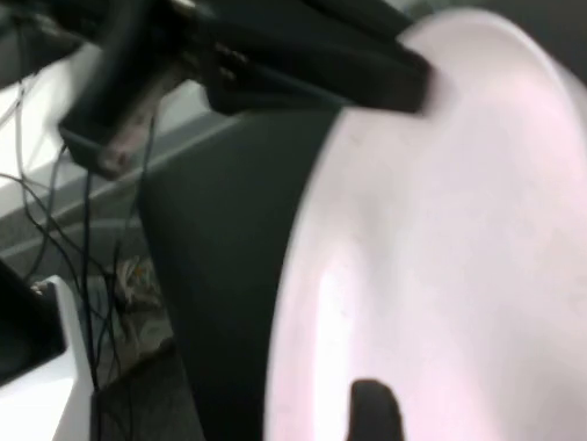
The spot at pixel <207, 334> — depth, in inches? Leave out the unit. 21.7
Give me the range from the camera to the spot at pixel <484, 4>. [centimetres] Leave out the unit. 67.7
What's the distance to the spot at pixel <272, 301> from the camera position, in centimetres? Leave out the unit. 54.9
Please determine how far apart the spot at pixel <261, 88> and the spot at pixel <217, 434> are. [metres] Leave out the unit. 0.344
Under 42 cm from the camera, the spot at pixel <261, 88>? Yes
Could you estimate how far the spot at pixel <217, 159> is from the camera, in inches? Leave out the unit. 26.4
